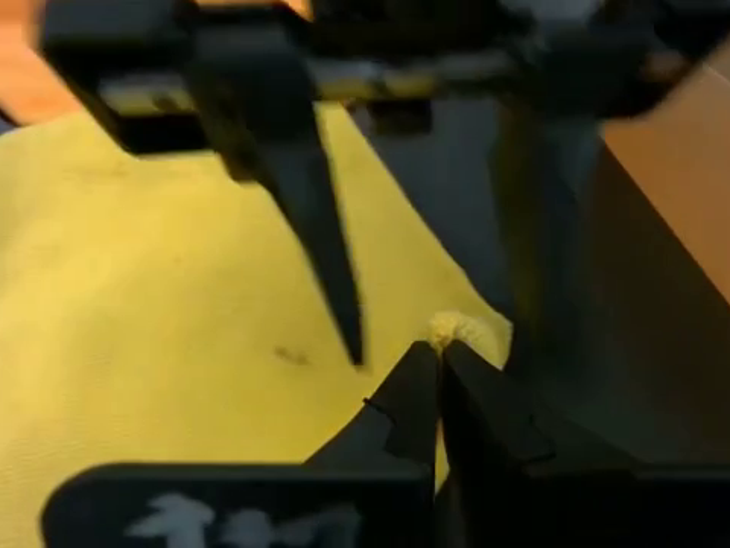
Of the spot at 485,399 and the spot at 70,251, the one in front from the camera's view is the spot at 485,399.
When the spot at 347,317 and the spot at 192,318 are compared by distance to the camera, the closer is the spot at 347,317.
The camera's distance to the spot at 341,324 comes out to 4.8 inches.
The spot at 178,44 appears at a camera distance of 4.6 inches.
The z-distance from the camera to the spot at 568,187 is 5.0 inches.
The spot at 192,318 lies at a distance from the spot at 485,399 of about 5.4 inches.
